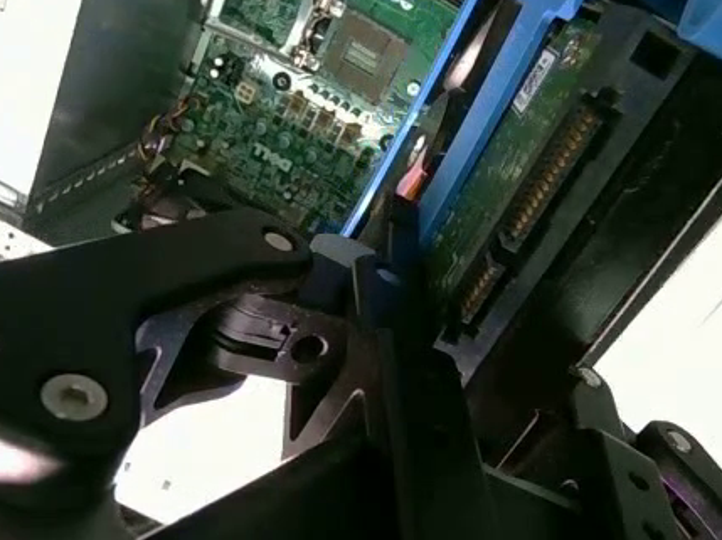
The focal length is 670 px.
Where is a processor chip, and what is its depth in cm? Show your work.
Position in the image: (364, 54)
Endpoints: (330, 39), (395, 74)
Apparent size = sqrt((395 - 330)**2 + (74 - 39)**2) = 74 px
Real size ~ 4.3 cm
Distance from the camera = focal length * real size / apparent size = 670 * 4.3 / 74 = 38.9 cm
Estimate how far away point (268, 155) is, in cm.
42.7
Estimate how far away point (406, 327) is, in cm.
11.0
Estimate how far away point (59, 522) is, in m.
0.067
